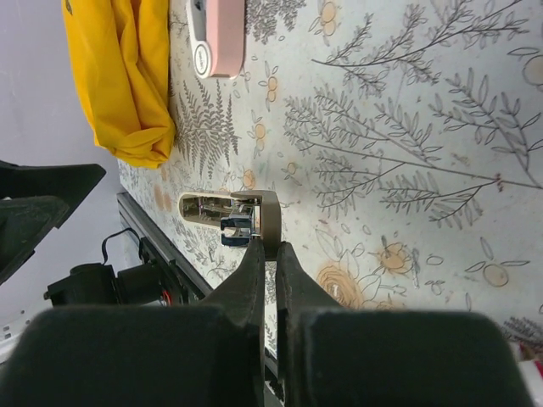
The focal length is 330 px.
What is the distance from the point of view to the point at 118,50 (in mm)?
328

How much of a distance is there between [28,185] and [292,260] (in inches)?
11.68

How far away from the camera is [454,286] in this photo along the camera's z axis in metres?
0.148

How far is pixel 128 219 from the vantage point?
0.692 metres

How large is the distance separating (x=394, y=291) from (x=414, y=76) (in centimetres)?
10.7

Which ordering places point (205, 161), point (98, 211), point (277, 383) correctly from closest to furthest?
point (277, 383)
point (205, 161)
point (98, 211)

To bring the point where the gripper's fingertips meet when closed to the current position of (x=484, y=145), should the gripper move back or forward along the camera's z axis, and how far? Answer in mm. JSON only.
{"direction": "back", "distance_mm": 22}

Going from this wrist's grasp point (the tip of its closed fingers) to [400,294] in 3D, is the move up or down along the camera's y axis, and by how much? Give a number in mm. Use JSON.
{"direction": "down", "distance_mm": 27}

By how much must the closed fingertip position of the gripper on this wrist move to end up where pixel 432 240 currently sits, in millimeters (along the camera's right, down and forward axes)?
(74, -3, 3)

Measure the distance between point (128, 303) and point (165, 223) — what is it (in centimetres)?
13.2

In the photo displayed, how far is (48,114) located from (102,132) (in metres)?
0.420

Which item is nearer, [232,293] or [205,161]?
[232,293]

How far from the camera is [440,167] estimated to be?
5.61 inches

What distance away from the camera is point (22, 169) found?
0.296 m

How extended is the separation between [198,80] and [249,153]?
104 mm

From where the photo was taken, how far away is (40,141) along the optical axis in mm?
636

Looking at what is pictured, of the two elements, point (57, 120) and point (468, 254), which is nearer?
point (468, 254)

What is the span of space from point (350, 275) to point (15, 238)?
21.7cm

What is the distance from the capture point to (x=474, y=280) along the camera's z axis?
14.0cm

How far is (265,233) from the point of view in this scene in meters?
0.138

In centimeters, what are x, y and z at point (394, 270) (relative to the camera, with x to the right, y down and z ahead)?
(6.3, 3.3, 17.4)

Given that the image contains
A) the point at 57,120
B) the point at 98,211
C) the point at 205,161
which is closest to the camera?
the point at 205,161

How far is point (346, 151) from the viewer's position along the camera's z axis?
0.183 m

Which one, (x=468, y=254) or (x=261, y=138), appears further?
(x=261, y=138)

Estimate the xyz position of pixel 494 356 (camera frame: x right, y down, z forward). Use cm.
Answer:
(2.0, 1.4, 3.0)

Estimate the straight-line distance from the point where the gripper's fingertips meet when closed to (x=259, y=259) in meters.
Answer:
0.033

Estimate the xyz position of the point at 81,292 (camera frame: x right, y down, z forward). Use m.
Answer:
(-0.264, 0.117, 0.450)
